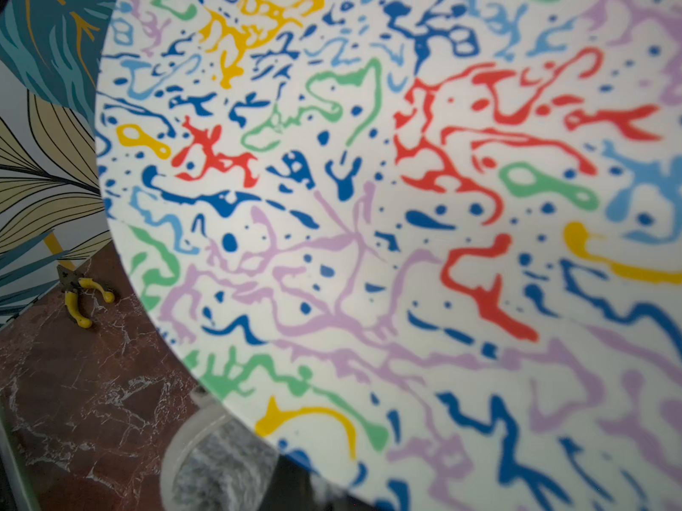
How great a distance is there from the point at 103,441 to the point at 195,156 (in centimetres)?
35.4

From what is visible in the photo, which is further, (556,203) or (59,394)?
(59,394)

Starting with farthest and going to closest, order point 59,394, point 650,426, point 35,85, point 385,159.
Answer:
point 35,85 → point 59,394 → point 385,159 → point 650,426

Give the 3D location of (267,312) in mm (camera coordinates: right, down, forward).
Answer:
(-20, 14, 75)

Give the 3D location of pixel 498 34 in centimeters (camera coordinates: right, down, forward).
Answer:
(4.5, -5.9, 8.5)

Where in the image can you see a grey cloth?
(219, 464)

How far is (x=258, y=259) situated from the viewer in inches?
3.20

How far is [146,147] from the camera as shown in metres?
0.09

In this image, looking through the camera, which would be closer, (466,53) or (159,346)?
(466,53)

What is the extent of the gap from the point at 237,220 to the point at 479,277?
0.224 feet

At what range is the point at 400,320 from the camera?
7.2 centimetres

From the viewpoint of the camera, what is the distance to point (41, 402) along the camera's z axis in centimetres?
31.9

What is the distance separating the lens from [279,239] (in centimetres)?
8.3

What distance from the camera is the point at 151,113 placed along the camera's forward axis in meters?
0.10

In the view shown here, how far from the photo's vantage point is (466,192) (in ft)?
0.26

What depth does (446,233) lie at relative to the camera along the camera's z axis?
0.254 feet

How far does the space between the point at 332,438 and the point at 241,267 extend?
0.153 ft

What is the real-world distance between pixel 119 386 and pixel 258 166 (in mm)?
368
